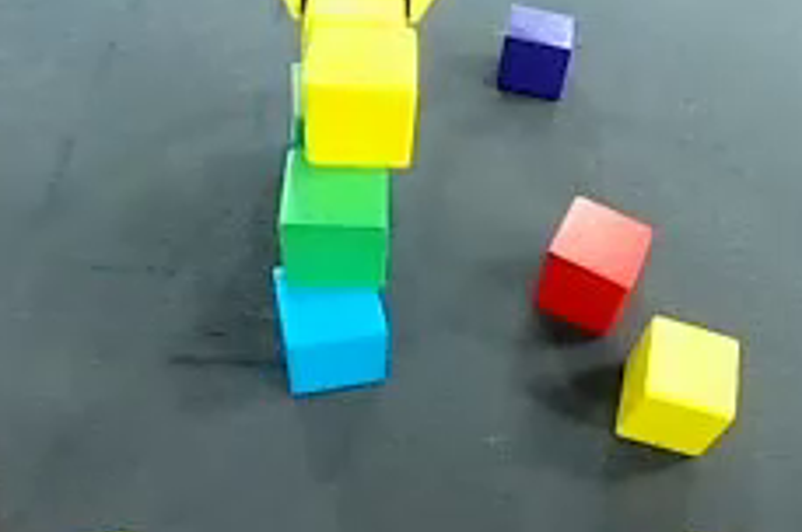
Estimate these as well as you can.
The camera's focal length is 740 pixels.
In the wrist camera image, does the yellow cube seen at <677, 386> need to be moved right or left to be at the purple cube seen at <537, 36>?
Answer: Left.
I need the purple cube seen at <537, 36> at the green cube seen at <327, 204>. Do I move it left or right in the picture?
Answer: Left.
Is the width of the red cube seen at <593, 264> under 2.5 inches?
Answer: Yes.
Which way along the image's horizontal axis does the red cube seen at <593, 264> need to go to meet the green cube seen at <327, 204>? Reply with left or right.
Answer: Left.
To end up at the purple cube seen at <537, 36>, does the green cube seen at <327, 204> have to move farther from the camera or closer to it?
Answer: Farther.
To get the yellow cube seen at <677, 386> to the purple cube seen at <537, 36>, which way does it have to go in the frame: down or up?
Answer: Up.
Is the green cube seen at <327, 204> thinner than 0.54 inches in width?
Answer: No.
The yellow cube seen at <677, 386> is where the purple cube seen at <537, 36> needs to go. Does it have to move closer to the camera or farther from the camera?
Answer: Closer.
